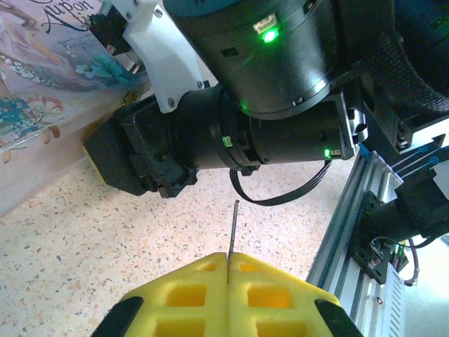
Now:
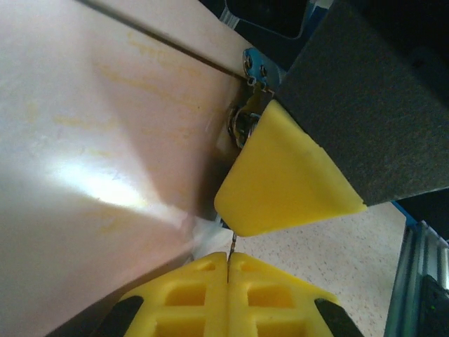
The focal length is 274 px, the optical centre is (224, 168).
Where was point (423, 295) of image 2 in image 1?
[363, 205]
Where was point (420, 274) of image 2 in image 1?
[364, 190]
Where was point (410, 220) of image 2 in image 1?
[364, 150]
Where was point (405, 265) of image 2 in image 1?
[352, 183]
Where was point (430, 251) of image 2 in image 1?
[375, 174]
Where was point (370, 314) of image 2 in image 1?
[317, 216]
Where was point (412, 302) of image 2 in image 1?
[353, 210]
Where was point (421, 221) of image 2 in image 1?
[373, 151]
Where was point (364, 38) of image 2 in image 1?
out of view
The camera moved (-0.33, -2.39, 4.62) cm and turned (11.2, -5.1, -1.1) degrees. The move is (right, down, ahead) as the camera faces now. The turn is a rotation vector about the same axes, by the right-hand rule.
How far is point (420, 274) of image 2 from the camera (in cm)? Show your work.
Match in image 1: (364, 190)
Lens distortion: small
Corrected for the turn = (364, 190) rotated by (-11.2, 5.1, 1.1) degrees = (402, 251)
Parallax in y = 251 - 274 = -23 px
Pixels from centre = 251 - 168 = 83 px
Depth = (focal length * move down - pixels from centre * move ahead) / parallax = (274 * (-2.39) - 83 * 4.62) / (-23) = (-654.86 - 383.46) / (-23) = -1038.32 / (-23) = 45.1 cm
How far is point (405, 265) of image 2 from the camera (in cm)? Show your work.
Match in image 1: (352, 183)
Lens distortion: small
Corrected for the turn = (352, 183) rotated by (-11.2, 5.1, 1.1) degrees = (387, 243)
Parallax in y = 243 - 265 = -22 px
Pixels from centre = 243 - 168 = 75 px
Depth = (focal length * move down - pixels from centre * move ahead) / parallax = (274 * (-2.39) - 75 * 4.62) / (-22) = (-654.86 - 346.5) / (-22) = -1001.36 / (-22) = 45.5 cm
